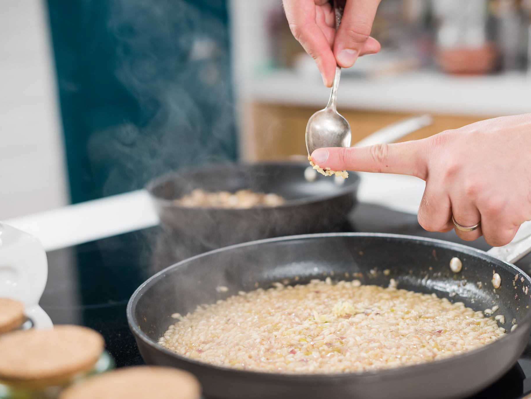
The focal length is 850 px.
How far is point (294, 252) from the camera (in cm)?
79.0
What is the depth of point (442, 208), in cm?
66.9
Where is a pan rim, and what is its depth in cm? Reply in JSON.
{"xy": [337, 376], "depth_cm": 52.1}
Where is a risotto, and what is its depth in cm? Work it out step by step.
Pixel: (328, 328)
Edges: (158, 340), (502, 328)
Size in the image = sqrt((502 - 158)**2 + (340 - 328)**2) = 344 px
Actual size ~ 27.8 cm
Distance = focal length * actual size / size in the image = 850 * 27.8 / 344 = 68.7 cm
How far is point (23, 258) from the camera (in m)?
0.60
